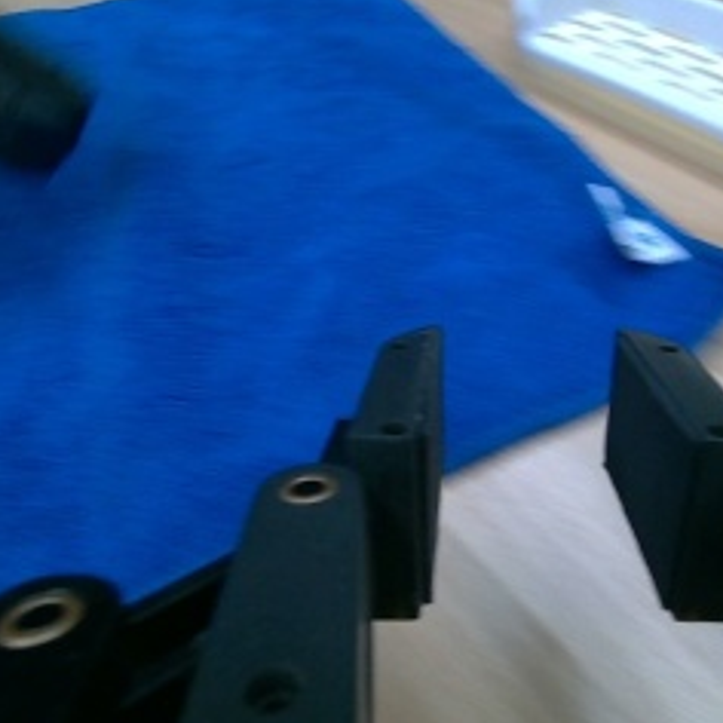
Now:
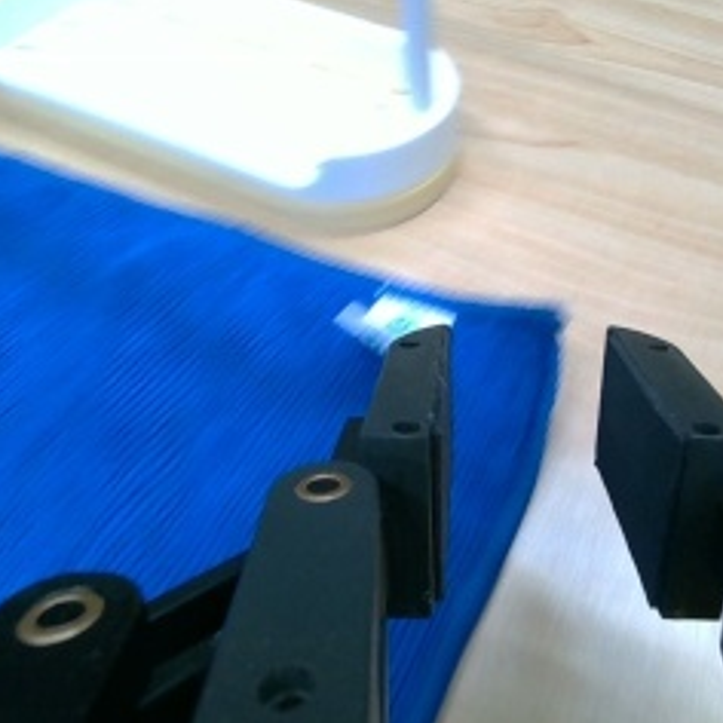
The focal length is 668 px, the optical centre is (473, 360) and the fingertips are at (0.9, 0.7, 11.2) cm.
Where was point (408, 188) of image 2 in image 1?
out of view
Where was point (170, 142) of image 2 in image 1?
[701, 118]
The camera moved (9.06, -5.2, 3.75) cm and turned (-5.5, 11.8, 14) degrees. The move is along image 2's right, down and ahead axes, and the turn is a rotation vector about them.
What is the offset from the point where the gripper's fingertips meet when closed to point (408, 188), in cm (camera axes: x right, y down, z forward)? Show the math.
Match in image 1: out of view, so can't triangulate
Estimated depth ≈ 18.3 cm
Right of the camera = (x - centre x) * depth / focal length = (408 - 473) * 18.3 / 668 = -1.8 cm
Down from the camera = (y - centre y) * depth / focal length = (188 - 360) * 18.3 / 668 = -4.7 cm
Offset = (right, down, depth) - fingertips = (-1.8, -4.7, 18.3) - (0.9, 0.7, 11.2) = (-2.7, -5.4, 7.1) cm
Between the fingers? no
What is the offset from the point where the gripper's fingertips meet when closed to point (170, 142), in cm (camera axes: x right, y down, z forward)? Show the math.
Match in image 1: (701, 118)
Lens distortion: small
With the camera's turn undone = (701, 118) rotated by (5.5, -11.8, -14) degrees = (491, 22)
Shift in x = 491 - 170 = 321 px
Pixels from centre = 491 - 473 = 18 px
Depth = (focal length * move right - pixels from centre * move ahead) / shift = (668 * 9.06 - 18 * 3.75) / 321 = (6052.08 - 67.5) / 321 = 5984.58 / 321 = 18.6 cm
Right of the camera = (x - centre x) * depth / focal length = (170 - 473) * 18.6 / 668 = -8.4 cm
Down from the camera = (y - centre y) * depth / focal length = (142 - 360) * 18.6 / 668 = -6.1 cm
Offset = (right, down, depth) - fingertips = (-8.4, -6.1, 18.6) - (0.9, 0.7, 11.2) = (-9.3, -6.8, 7.4) cm
Between the fingers? no
